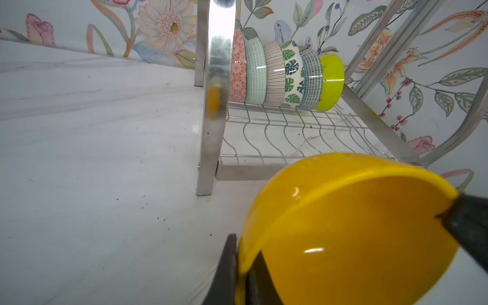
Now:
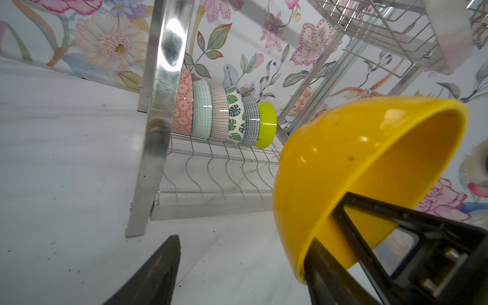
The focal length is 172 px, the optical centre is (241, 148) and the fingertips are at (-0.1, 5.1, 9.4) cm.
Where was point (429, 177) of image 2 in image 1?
out of view
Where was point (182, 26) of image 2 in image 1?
out of view
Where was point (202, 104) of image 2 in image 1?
[255, 65]
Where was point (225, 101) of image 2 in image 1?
[280, 58]
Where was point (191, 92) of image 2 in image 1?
[243, 52]
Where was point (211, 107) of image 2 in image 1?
[265, 68]
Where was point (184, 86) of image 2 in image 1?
[236, 46]
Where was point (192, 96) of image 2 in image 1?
[244, 56]
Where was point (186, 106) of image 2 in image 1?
[239, 68]
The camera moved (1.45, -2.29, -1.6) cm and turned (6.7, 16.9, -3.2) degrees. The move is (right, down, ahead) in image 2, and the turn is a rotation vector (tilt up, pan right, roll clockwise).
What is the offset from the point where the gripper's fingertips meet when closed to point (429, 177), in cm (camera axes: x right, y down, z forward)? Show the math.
Same point in image 1: out of view, so can't triangulate
Estimated depth ≈ 12.2 cm
Right of the camera ≈ 13.4 cm
Down from the camera ≈ 1.9 cm
Offset = (right, down, depth) − fingertips = (13.4, 1.9, 12.2) − (-0.1, 5.1, 9.4) = (13.5, -3.2, 2.8) cm
If I closed now, would that point be between the fingertips? no
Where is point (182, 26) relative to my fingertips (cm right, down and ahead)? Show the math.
Same point in image 1: out of view, so can't triangulate
Estimated depth ≈ 13.6 cm
Right of the camera ≈ -4.7 cm
Down from the camera ≈ -9.0 cm
Offset = (right, down, depth) − fingertips = (-4.7, -9.0, 13.6) − (-0.1, 5.1, 9.4) = (-4.6, -14.1, 4.2) cm
If I closed now, would that point be between the fingertips? no
